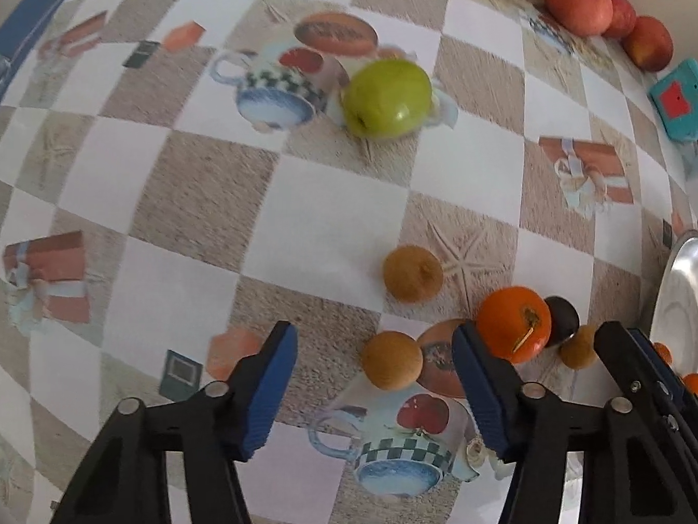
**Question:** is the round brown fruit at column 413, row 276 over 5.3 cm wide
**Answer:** no

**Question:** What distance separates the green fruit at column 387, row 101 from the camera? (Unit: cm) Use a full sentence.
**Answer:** The z-distance from the camera to the green fruit at column 387, row 101 is 12.9 cm.

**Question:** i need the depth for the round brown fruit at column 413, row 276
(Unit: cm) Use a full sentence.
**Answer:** In camera coordinates, the round brown fruit at column 413, row 276 has a depth of 12.4 cm.

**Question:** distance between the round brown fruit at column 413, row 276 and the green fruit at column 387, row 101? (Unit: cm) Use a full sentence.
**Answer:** Taking depth into account, the round brown fruit at column 413, row 276 and the green fruit at column 387, row 101 are 7.5 cm apart.

